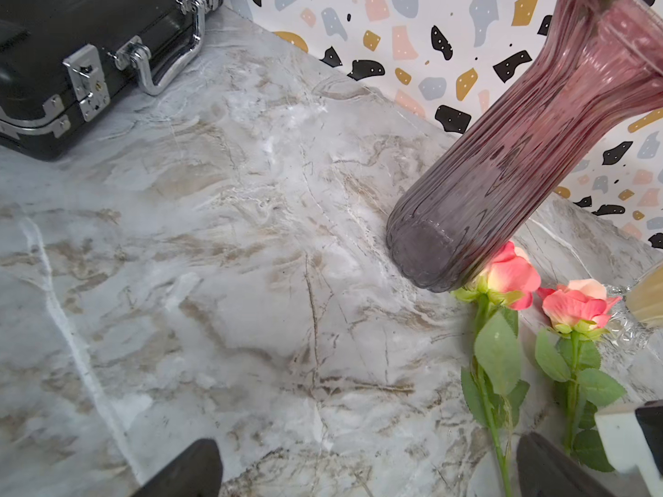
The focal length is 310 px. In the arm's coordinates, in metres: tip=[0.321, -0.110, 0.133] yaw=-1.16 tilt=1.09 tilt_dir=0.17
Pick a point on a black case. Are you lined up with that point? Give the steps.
Black case: at (7, 36)
Going straight down, the gripper lands at: (284, 470)
Error right in the picture: about -0.197 m
Error up in the picture: about 0.195 m
Picture right, in the arm's axes = (cos(yaw), sin(yaw)) = (cos(-1.16), sin(-1.16)) = (0.399, -0.917)
Picture up, in the arm's axes = (-sin(yaw), cos(yaw)) = (0.917, 0.399)
Move = error right * picture right + error up * picture up = -0.197 * (0.399, -0.917) + 0.195 * (0.917, 0.399) = (0.100, 0.258) m
Goal = tip + move = (0.321, -0.110) + (0.100, 0.258) = (0.421, 0.148) m
Distance to move = sqrt(0.100^2 + 0.258^2) = 0.277 m
Lined up (within 0.02 m)? 0.277 >= 0.02, so no
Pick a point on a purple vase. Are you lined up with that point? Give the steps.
Purple vase: at (616, 66)
Going straight down, the gripper lands at: (284, 470)
Error right in the picture: about 0.104 m
Error up in the picture: about 0.158 m
Picture right, in the arm's axes = (cos(yaw), sin(yaw)) = (cos(-1.16), sin(-1.16)) = (0.399, -0.917)
Picture up, in the arm's axes = (-sin(yaw), cos(yaw)) = (0.917, 0.399)
Move = error right * picture right + error up * picture up = 0.104 * (0.399, -0.917) + 0.158 * (0.917, 0.399) = (0.186, -0.032) m
Goal = tip + move = (0.321, -0.110) + (0.186, -0.032) = (0.507, -0.142) m
Distance to move = sqrt(0.186^2 + (-0.032)^2) = 0.189 m
Lined up (within 0.02 m)? 0.189 >= 0.02, so no
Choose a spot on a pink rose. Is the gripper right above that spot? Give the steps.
Pink rose: at (576, 305)
Going straight down, the gripper lands at: (284, 470)
Error right in the picture: about 0.269 m
Error up in the picture: about 0.137 m
Picture right, in the arm's axes = (cos(yaw), sin(yaw)) = (cos(-1.16), sin(-1.16)) = (0.399, -0.917)
Picture up, in the arm's axes = (-sin(yaw), cos(yaw)) = (0.917, 0.399)
Move = error right * picture right + error up * picture up = 0.269 * (0.399, -0.917) + 0.137 * (0.917, 0.399) = (0.233, -0.192) m
Goal = tip + move = (0.321, -0.110) + (0.233, -0.192) = (0.554, -0.302) m
Distance to move = sqrt(0.233^2 + (-0.192)^2) = 0.302 m
Lined up (within 0.02 m)? 0.302 >= 0.02, so no
